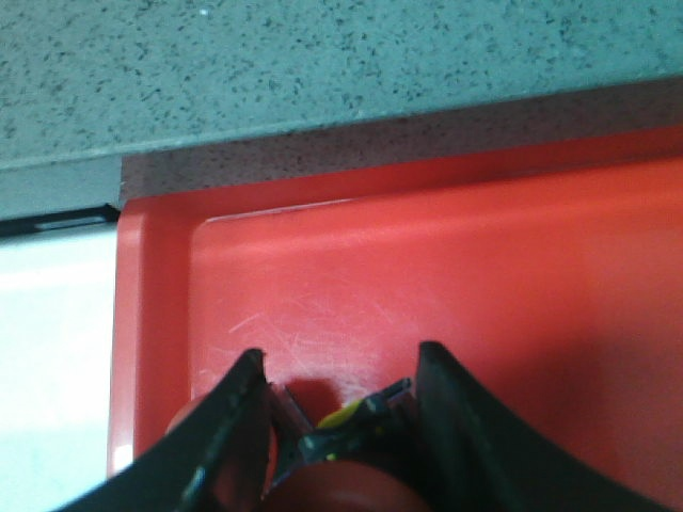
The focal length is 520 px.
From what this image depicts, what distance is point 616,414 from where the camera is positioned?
22.0 cm

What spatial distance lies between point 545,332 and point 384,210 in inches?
3.66

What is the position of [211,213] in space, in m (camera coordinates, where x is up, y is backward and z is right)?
(0.015, -0.271, -0.065)

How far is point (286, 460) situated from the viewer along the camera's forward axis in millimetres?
204

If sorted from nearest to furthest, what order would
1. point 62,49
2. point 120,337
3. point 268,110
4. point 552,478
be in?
1. point 552,478
2. point 268,110
3. point 62,49
4. point 120,337

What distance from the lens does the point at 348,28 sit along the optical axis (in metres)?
0.186

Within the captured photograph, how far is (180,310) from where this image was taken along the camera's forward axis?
262mm

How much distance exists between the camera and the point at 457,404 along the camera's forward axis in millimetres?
86

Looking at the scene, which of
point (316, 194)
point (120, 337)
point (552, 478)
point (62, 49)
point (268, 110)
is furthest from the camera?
point (316, 194)

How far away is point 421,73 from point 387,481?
5.23 inches

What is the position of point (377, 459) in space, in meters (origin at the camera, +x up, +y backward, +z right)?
(-0.054, -0.133, 0.010)

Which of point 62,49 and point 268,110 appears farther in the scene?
point 62,49

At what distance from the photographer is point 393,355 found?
24.1 centimetres

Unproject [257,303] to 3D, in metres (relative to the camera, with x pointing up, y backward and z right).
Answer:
(-0.030, -0.260, -0.040)

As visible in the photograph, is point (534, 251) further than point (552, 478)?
Yes

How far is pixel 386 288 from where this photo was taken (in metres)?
0.252

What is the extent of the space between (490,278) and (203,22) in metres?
0.164

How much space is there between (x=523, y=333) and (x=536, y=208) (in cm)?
6.0

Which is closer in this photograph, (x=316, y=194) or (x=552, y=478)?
(x=552, y=478)

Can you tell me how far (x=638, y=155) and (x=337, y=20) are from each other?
15.2 cm

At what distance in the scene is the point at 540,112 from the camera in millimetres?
182

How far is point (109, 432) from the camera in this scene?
225 millimetres

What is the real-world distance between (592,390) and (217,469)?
199 millimetres
